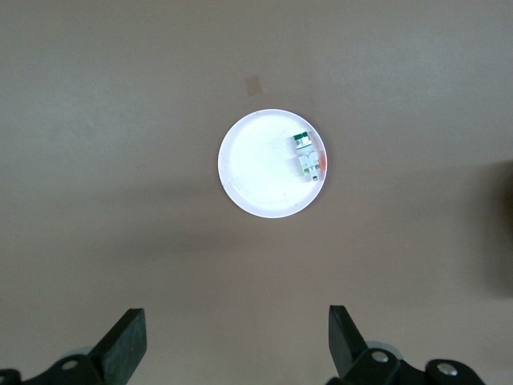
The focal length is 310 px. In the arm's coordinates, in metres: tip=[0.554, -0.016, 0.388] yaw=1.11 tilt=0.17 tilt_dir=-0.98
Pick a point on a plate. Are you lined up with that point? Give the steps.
Plate: pixel (262, 176)
Going straight down, the gripper lands at: (271, 179)
Gap right in the picture ≈ -0.015 m
Gap up in the picture ≈ 0.006 m
Picture right, in the arm's axes = (cos(yaw), sin(yaw)) = (cos(1.11), sin(1.11)) = (0.445, 0.896)
Picture up, in the arm's axes = (-sin(yaw), cos(yaw)) = (-0.896, 0.445)
Move = gap right × picture right + gap up × picture up = -0.015 × (0.445, 0.896) + 0.006 × (-0.896, 0.445) = (-0.012, -0.011) m
Goal = tip + move = (0.554, -0.016) + (-0.012, -0.011) = (0.542, -0.027) m
Distance to move = √((-0.012)² + (-0.011)²) = 0.016 m
Lined up (within 0.02 m)? 0.016 < 0.02, so yes
